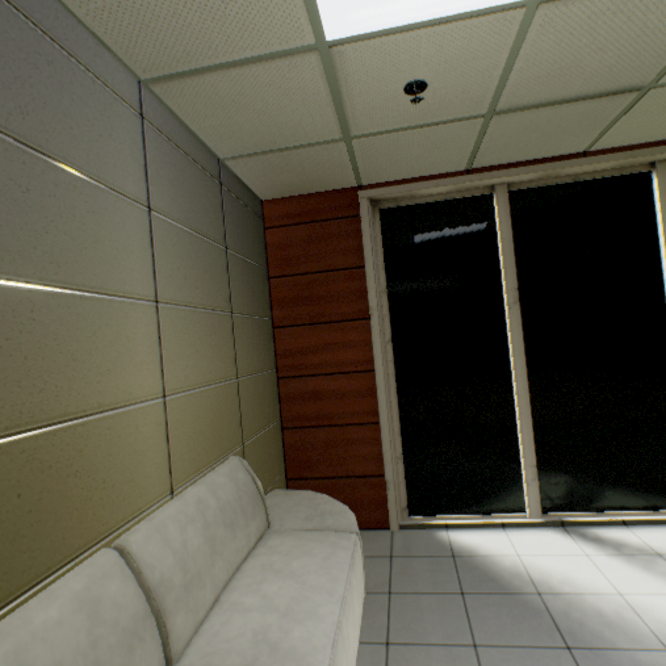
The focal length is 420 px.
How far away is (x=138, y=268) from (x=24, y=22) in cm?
100

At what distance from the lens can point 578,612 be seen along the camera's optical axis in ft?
8.63

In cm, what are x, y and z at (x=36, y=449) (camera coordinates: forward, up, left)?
(142, -39, 101)

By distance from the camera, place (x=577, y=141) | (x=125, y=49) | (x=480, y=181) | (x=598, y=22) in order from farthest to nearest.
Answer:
(x=480, y=181) → (x=577, y=141) → (x=598, y=22) → (x=125, y=49)

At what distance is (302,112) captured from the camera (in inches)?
105

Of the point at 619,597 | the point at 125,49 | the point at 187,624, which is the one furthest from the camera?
the point at 619,597

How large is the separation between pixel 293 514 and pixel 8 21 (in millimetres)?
2936

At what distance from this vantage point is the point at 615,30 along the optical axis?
2.19 m

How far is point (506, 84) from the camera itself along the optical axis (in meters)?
2.58

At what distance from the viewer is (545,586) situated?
2.92 m

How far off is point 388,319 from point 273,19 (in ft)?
9.00

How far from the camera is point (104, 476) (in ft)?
5.66

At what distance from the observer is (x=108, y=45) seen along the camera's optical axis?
1.95m

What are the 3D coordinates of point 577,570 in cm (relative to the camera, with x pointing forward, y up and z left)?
(307, -172, -177)

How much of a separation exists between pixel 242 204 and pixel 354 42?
1834mm

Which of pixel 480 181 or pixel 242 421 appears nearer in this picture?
pixel 242 421

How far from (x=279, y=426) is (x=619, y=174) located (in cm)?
395

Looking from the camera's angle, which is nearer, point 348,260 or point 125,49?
point 125,49

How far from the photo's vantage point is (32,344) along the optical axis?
1.44 meters

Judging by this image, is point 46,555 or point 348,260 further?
point 348,260

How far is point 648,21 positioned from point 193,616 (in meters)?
3.58

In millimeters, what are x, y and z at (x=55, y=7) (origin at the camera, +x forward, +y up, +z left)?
(1693, 1325, 1127)

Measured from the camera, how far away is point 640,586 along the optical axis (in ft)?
9.29
